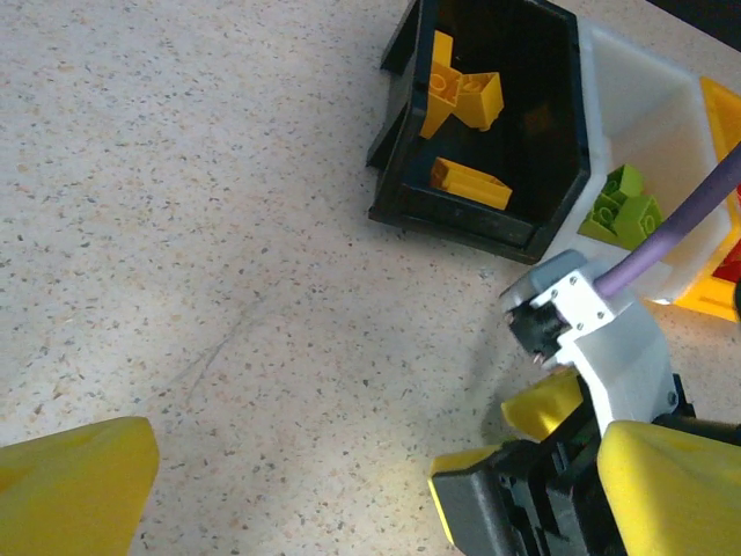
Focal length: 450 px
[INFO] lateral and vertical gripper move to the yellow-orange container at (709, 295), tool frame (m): 0.25 to the right, then 0.09 down
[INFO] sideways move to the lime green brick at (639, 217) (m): 0.19 to the right
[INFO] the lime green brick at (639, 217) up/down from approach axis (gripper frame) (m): 0.03 down
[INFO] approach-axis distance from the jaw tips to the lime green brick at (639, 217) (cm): 24
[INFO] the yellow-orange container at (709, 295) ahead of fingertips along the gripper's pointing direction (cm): 23
